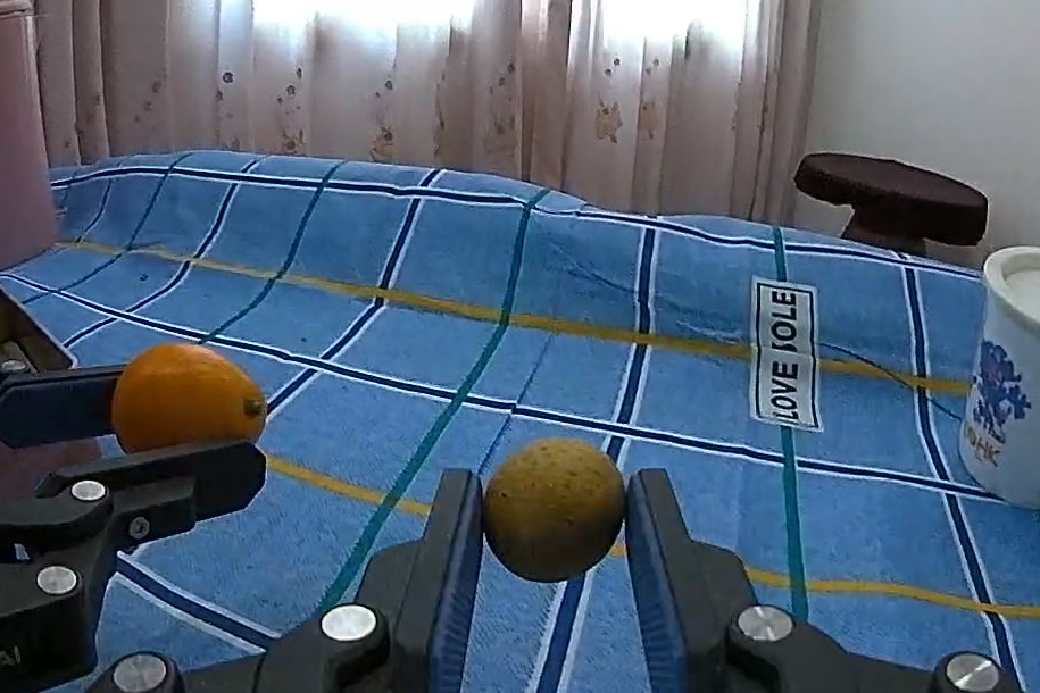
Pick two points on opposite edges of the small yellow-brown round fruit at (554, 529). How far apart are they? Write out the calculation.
Real span ~ 2.6 cm
Endpoints: (554, 437), (554, 582)
Span in pixels = 582 - 437 = 145 px
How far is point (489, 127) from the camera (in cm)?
146.4
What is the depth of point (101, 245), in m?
0.472
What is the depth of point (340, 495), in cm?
25.1
